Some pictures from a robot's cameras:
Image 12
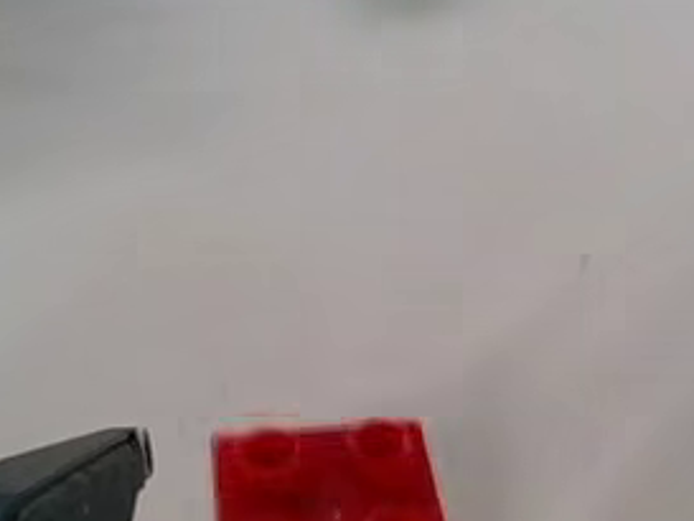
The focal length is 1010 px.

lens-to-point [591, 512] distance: 18 cm
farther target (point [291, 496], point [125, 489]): point [291, 496]
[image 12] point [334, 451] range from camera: 15 cm
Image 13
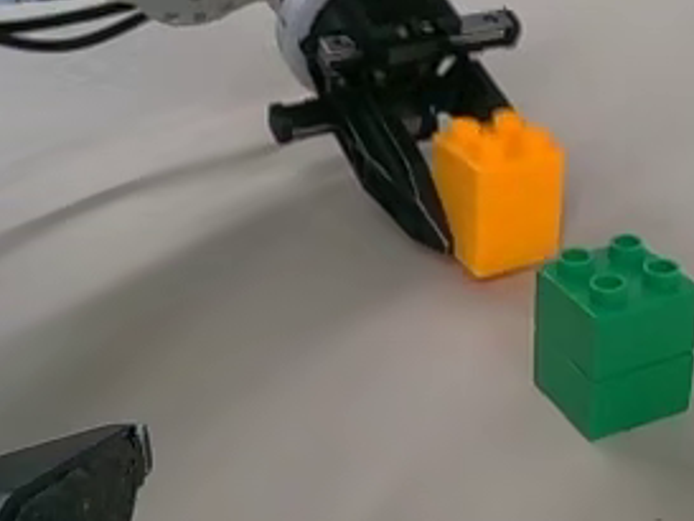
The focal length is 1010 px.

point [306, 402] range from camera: 28 cm
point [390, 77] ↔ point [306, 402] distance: 14 cm
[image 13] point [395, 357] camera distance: 30 cm
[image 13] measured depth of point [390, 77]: 37 cm
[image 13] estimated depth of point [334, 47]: 36 cm
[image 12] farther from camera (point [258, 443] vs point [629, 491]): point [629, 491]
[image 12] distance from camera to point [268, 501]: 14 cm
